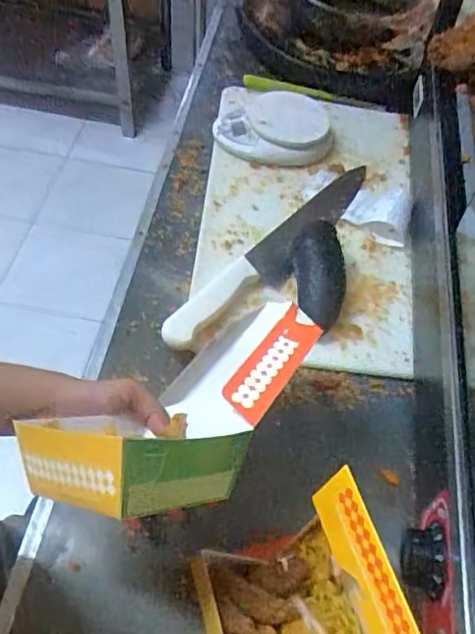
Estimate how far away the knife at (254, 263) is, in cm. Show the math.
Edges: (163, 341), (365, 178)
Actual size parallel to the image plane ≈ 28.6 cm
Size in the image = √((365 − 163)² + (341 − 178)²) = 260 px
Focal length ≈ 580 px
Depth = focal length × actual size ÷ size in the image = 580 × 28.6 ÷ 260 = 63.8 cm
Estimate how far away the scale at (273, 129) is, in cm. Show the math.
Edges: (212, 129), (333, 129)
Actual size parallel to the image plane ≈ 15.6 cm
Size in the image = 333 − 212 = 121 px
Depth = focal length × actual size ÷ size in the image = 580 × 15.6 ÷ 121 = 74.8 cm
